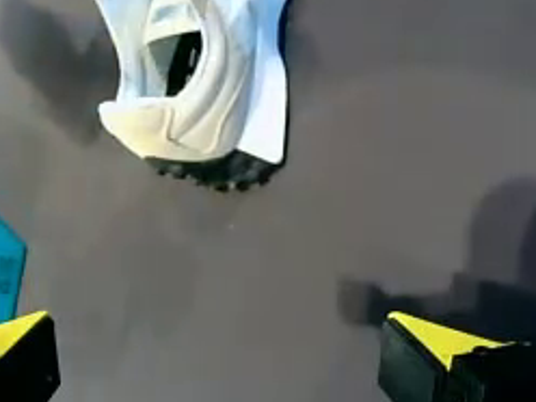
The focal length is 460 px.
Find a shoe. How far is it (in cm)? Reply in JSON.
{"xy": [206, 33], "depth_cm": 27.8}
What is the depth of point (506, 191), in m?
0.219
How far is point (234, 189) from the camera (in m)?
0.341
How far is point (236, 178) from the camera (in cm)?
32.0
